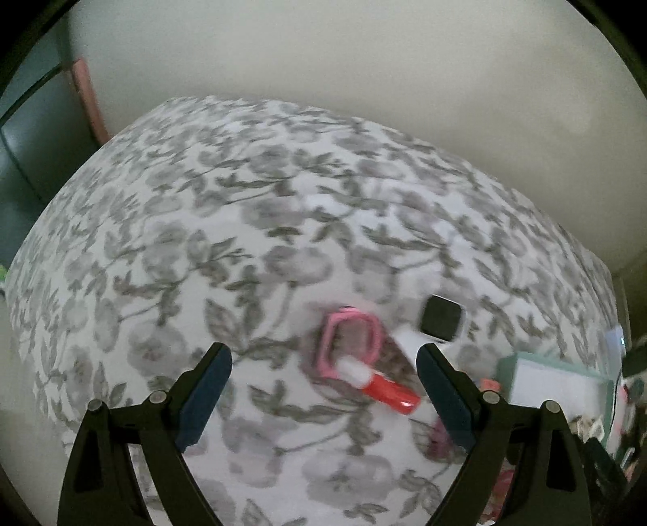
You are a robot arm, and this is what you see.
**What's the camera's distance to the spot at column 353, row 457?
(A) 11 centimetres
(B) 16 centimetres
(C) 23 centimetres**
B

**Pick the farther one: the spot at column 459, row 376 or the spot at column 237, row 417.
(A) the spot at column 237, row 417
(B) the spot at column 459, row 376**
A

**what depth is the spot at column 231, row 397 at
(A) 18 centimetres
(B) 28 centimetres
(C) 11 centimetres
(D) 43 centimetres**
A

**Which one is more in the foreground, the spot at column 494, row 153 or the spot at column 313, row 469?
(A) the spot at column 313, row 469
(B) the spot at column 494, row 153**
A

**Depth estimate for the spot at column 328, row 418, please.
(A) 35 centimetres
(B) 72 centimetres
(C) 17 centimetres**
C

**Q: distance between the spot at column 328, row 418 and the spot at column 459, row 376?
(A) 13 centimetres
(B) 4 centimetres
(C) 3 centimetres
(D) 8 centimetres**
A

